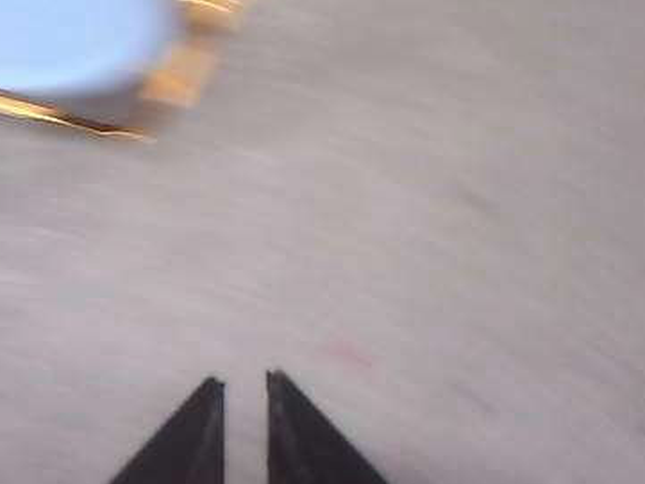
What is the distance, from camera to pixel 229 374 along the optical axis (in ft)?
0.797

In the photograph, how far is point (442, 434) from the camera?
0.234 meters

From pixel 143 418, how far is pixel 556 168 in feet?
0.568

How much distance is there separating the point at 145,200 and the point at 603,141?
0.565 ft

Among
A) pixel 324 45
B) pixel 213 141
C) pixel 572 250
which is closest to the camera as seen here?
pixel 572 250

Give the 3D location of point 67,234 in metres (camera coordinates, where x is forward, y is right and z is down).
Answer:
(0.275, -0.089, -0.002)

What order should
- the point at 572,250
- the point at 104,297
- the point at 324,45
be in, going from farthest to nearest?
the point at 324,45, the point at 572,250, the point at 104,297

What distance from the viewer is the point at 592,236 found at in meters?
0.284

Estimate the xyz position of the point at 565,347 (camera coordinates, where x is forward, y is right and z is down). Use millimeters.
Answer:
(255, 73, 32)

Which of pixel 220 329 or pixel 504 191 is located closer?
pixel 220 329

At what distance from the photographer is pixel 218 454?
10.5 cm

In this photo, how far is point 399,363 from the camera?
0.815 feet

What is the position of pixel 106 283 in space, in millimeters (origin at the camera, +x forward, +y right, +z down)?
(262, -71, 14)

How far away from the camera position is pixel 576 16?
366mm

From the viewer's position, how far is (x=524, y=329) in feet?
0.850

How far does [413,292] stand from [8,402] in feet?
0.426

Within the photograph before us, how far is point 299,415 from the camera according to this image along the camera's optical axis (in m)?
0.111

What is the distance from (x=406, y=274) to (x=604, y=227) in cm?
7.2

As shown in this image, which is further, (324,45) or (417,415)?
(324,45)

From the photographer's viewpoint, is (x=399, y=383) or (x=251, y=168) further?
(x=251, y=168)

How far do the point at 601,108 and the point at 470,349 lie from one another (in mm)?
129

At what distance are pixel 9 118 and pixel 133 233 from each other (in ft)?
0.269

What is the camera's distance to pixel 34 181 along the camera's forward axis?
11.45 inches
